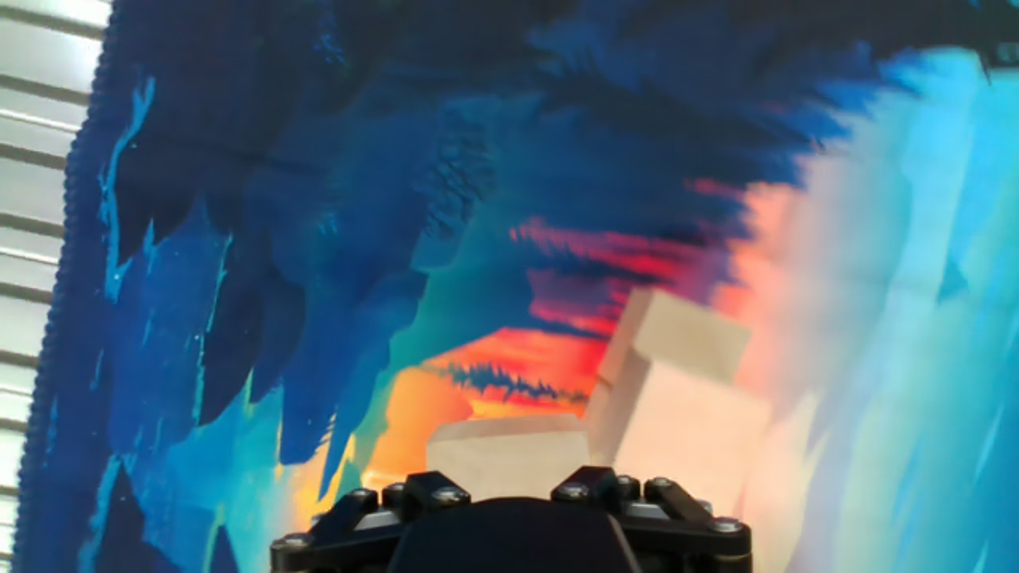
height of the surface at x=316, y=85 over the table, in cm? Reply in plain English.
Its height is 0.0 cm.
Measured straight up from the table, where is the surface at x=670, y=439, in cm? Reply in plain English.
Its height is 11.7 cm.
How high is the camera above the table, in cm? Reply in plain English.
The camera is at 44.5 cm.
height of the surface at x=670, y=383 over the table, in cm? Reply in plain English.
It's 11.8 cm up.
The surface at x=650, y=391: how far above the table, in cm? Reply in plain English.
Its height is 11.7 cm.
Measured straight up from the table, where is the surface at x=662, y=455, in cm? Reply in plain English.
Its height is 11.7 cm.
